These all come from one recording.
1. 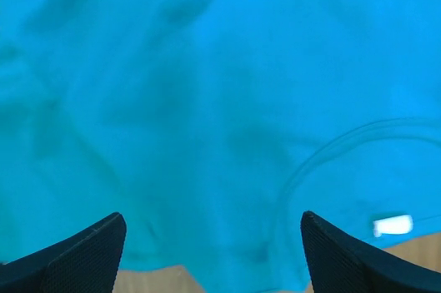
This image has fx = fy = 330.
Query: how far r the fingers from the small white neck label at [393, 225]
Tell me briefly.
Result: roughly 15.6 centimetres
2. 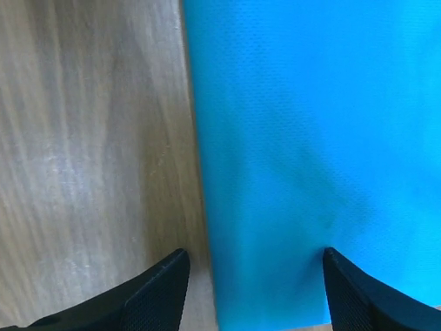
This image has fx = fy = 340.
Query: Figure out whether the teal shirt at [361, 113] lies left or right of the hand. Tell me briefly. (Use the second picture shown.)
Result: Looks like right.
